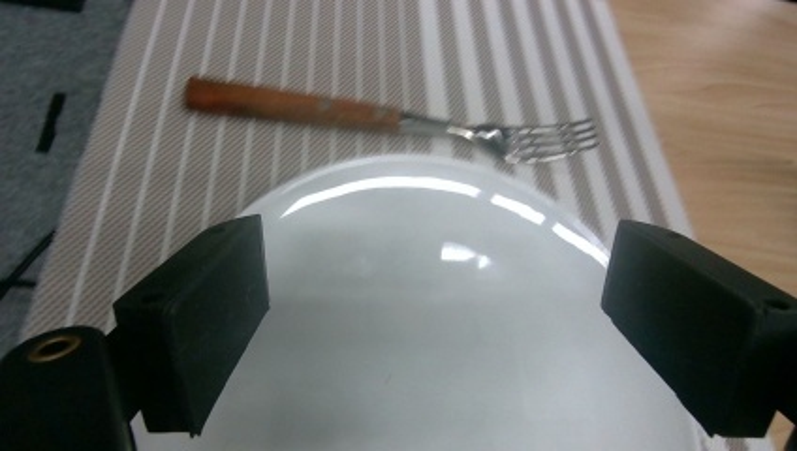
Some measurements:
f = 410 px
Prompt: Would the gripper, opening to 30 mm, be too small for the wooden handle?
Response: No.

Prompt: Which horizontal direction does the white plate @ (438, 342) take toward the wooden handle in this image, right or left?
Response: left

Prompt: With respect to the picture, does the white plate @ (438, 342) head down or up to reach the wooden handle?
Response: up

